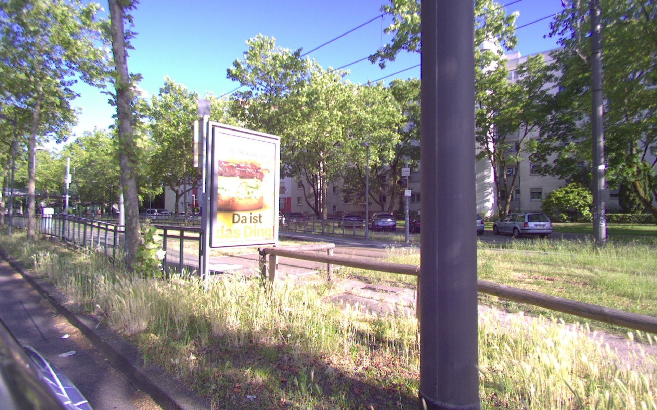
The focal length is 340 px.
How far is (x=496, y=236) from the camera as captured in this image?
2147 cm

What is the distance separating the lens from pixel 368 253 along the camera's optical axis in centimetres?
1168

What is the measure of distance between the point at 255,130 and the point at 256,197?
1.14m

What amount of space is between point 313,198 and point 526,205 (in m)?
27.6

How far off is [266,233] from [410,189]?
4277cm

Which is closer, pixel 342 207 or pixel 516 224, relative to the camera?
pixel 516 224

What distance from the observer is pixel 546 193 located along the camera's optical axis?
34972 mm

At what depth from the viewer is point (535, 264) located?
8686 millimetres

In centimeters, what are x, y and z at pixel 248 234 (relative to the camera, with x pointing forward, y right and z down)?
(582, -128, 50)

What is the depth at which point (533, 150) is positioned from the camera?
32.0 metres

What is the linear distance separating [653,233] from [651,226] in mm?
5424

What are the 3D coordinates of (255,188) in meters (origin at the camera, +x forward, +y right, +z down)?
(5.95, -1.19, -0.27)

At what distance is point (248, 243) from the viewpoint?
577cm

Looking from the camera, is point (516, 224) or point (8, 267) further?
point (516, 224)

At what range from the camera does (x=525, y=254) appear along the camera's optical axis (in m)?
10.0

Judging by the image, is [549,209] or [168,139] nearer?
[168,139]

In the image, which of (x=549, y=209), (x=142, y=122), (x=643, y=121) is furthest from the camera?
(x=549, y=209)

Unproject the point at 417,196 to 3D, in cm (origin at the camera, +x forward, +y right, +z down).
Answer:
(4653, 1280, -95)

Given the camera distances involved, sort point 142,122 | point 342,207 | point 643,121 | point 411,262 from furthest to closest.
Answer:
point 342,207, point 643,121, point 411,262, point 142,122

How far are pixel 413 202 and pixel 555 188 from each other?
53.4ft

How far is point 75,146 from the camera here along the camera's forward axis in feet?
223

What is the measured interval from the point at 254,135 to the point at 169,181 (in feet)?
190

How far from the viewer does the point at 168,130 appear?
28.6 meters
